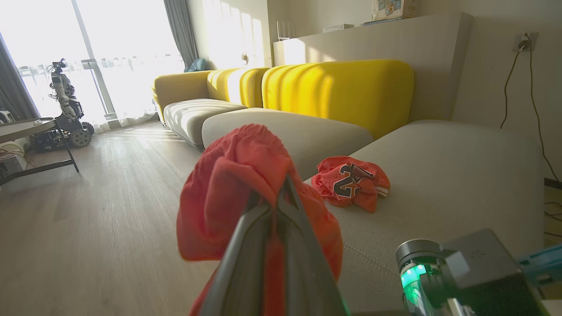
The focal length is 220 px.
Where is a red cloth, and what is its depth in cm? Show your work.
Position in the image: (350, 181)
Endpoints: (317, 174), (387, 193)
Span in pixels = √((387 − 317)² + (193 − 174)²) = 73 px
True span ≈ 18.3 cm
Distance = focal length × true span / span in pixels = 220 × 18.3 / 73 = 55.2 cm
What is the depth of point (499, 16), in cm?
106.5
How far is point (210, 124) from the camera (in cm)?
159.3
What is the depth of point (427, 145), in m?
0.833
